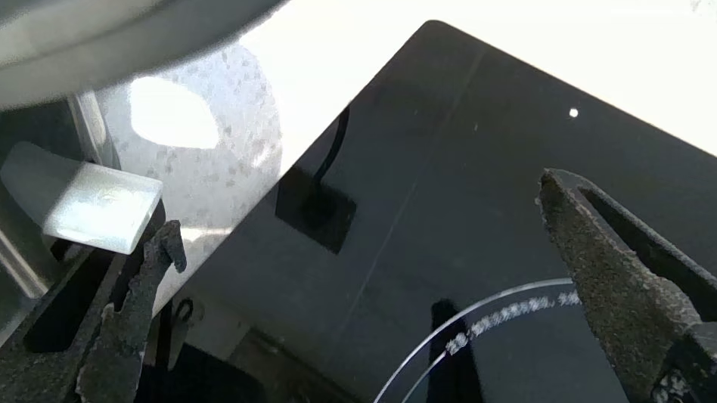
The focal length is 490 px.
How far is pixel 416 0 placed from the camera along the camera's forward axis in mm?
236

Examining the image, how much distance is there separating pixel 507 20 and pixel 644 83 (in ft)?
0.22

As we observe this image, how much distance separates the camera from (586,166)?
21.5 cm

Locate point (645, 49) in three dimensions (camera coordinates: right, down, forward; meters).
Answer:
(0.132, -0.070, 0.238)

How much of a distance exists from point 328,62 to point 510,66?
83 mm

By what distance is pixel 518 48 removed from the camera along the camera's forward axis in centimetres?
23.6

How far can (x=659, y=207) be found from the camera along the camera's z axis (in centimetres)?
20.6

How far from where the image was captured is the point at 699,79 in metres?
0.23

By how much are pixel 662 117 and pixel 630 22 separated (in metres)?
0.05

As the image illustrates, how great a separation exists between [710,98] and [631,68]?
0.04 m

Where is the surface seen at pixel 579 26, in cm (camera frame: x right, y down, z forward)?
(10.3, -8.2, 24.0)

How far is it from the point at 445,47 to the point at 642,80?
93 millimetres

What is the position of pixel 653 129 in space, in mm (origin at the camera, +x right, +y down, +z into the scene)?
(124, -30, 218)

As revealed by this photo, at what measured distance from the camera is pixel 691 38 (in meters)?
0.24

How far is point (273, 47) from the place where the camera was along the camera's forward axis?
0.20m

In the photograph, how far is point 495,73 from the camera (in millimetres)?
221

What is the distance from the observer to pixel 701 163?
8.42 inches
